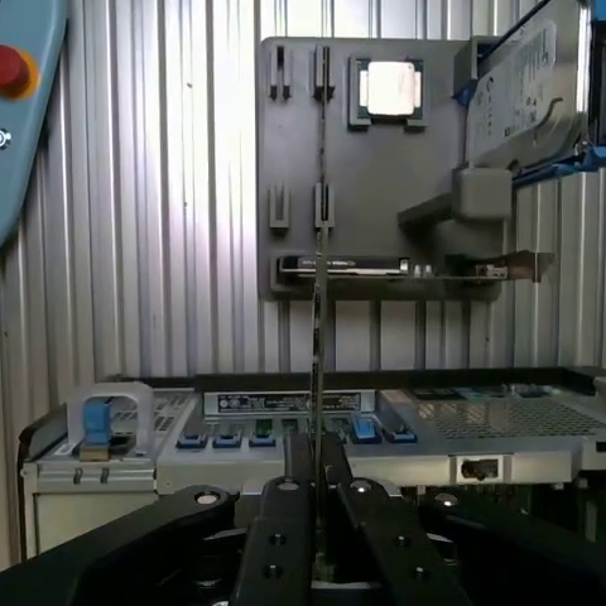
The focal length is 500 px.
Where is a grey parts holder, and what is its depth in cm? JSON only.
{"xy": [394, 148], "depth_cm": 41.4}
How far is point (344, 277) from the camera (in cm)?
34.8
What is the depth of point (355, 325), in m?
0.433
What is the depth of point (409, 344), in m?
0.434
